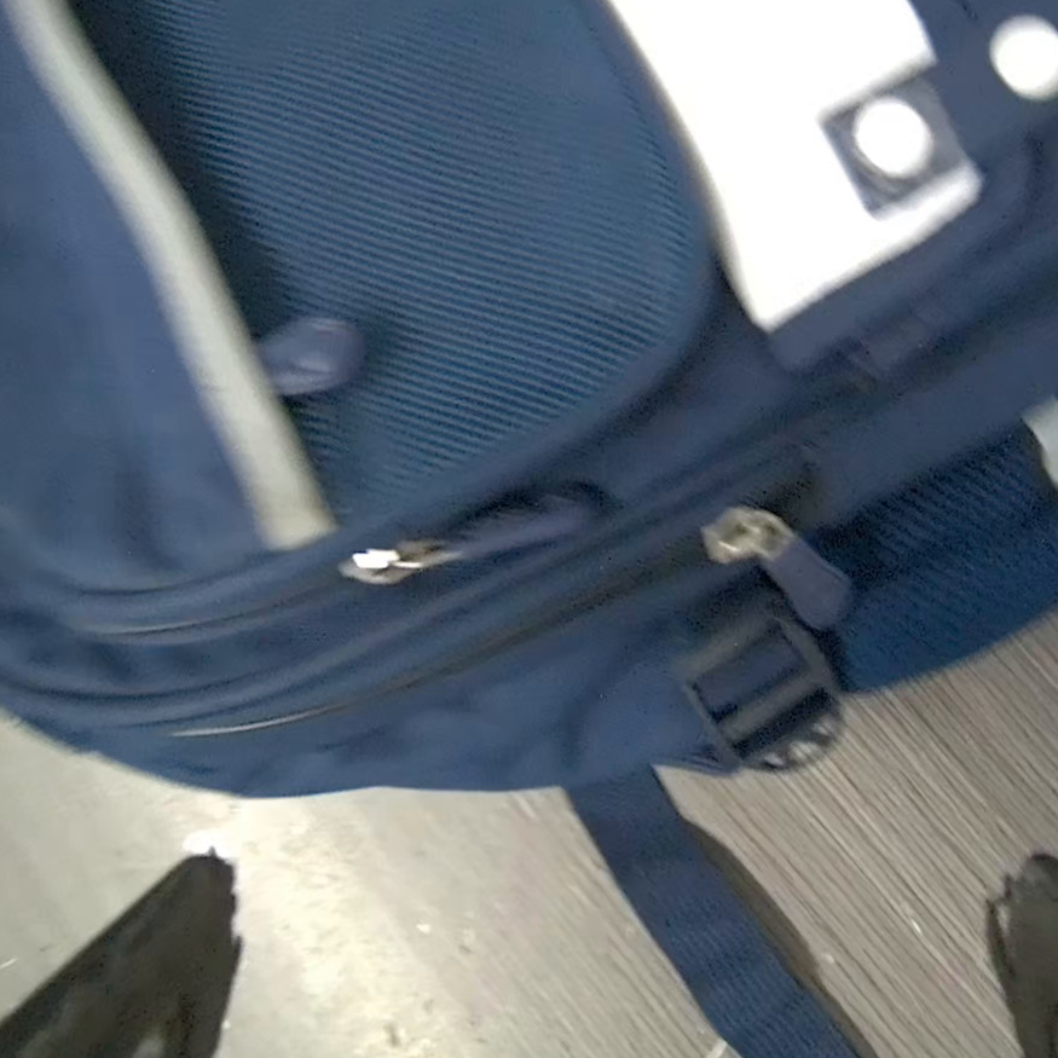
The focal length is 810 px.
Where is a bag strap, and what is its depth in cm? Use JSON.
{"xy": [768, 1015], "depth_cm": 21.8}
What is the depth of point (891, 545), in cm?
18.1
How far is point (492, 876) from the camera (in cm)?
23.3
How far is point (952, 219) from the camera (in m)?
0.17
